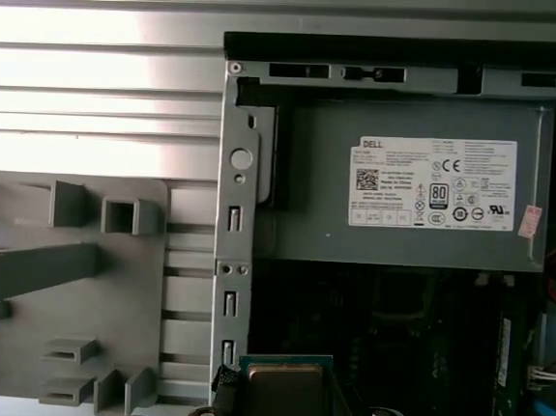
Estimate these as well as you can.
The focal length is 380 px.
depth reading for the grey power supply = 0.18 m
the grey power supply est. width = 0.08 m
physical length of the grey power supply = 0.12 m
